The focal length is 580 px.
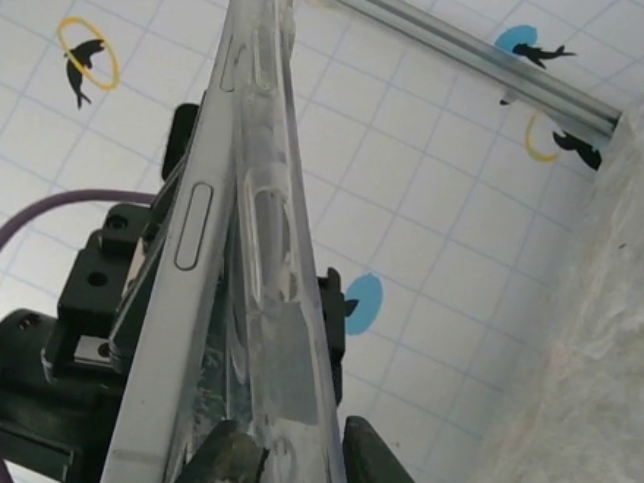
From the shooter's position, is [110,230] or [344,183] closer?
[110,230]

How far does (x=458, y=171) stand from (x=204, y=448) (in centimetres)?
75.5

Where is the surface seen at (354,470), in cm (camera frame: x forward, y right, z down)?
(7.4, 0.4, 3.0)

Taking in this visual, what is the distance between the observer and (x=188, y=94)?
754 millimetres

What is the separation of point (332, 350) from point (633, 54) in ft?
2.140

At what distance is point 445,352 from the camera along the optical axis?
0.766 meters

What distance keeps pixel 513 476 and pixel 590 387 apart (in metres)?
0.128

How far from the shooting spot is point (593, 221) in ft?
2.296

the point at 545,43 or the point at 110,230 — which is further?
the point at 545,43

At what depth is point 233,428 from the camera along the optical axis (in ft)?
0.281

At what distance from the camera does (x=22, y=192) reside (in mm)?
711

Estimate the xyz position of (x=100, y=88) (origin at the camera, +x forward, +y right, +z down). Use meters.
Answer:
(0.737, -0.294, -0.203)

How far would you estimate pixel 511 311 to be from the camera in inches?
30.86

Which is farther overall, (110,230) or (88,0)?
(88,0)

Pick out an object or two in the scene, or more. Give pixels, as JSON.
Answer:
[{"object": "clear case", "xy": [281, 296]}]

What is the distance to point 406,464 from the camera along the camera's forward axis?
744 mm

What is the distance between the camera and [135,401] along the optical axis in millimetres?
94

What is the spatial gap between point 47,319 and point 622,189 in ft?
2.063
